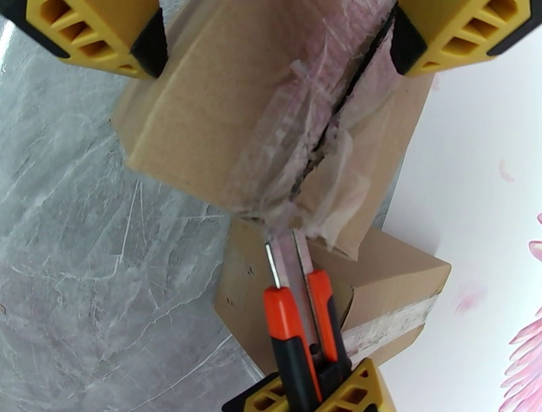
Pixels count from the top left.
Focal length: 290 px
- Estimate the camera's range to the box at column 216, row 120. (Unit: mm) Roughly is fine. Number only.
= 90
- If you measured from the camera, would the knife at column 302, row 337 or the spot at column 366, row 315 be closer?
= knife at column 302, row 337
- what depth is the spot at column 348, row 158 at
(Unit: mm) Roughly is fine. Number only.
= 123
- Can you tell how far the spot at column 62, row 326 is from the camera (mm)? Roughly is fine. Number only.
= 208
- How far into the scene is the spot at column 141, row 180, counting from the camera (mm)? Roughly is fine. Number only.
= 230
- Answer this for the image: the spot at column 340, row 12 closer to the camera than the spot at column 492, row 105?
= Yes
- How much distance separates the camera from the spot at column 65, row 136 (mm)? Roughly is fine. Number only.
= 177
